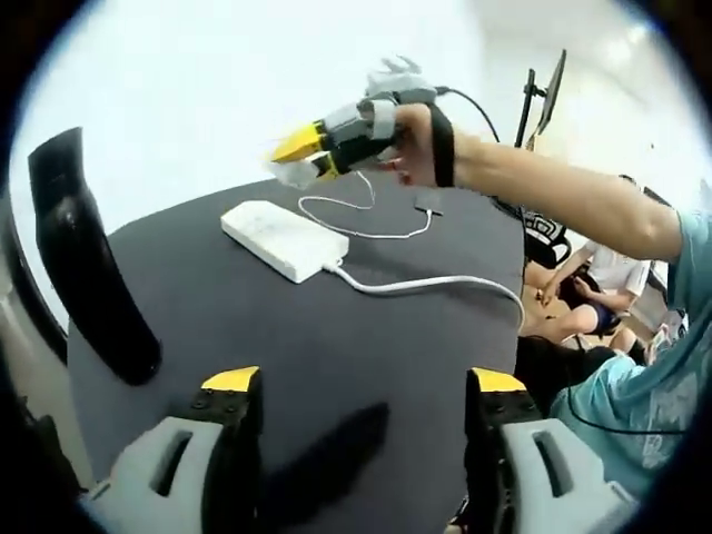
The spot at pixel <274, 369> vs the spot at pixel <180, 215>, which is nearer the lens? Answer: the spot at pixel <274, 369>
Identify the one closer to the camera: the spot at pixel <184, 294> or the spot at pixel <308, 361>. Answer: the spot at pixel <308, 361>
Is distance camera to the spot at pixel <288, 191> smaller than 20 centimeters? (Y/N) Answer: N
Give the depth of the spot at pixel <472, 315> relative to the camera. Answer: 27.1 centimeters
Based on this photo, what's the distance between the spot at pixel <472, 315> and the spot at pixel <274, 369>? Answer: 23.6 centimeters
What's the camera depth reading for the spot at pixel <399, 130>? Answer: 20.9 centimeters
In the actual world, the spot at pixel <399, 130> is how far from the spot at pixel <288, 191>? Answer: 39.7 centimeters
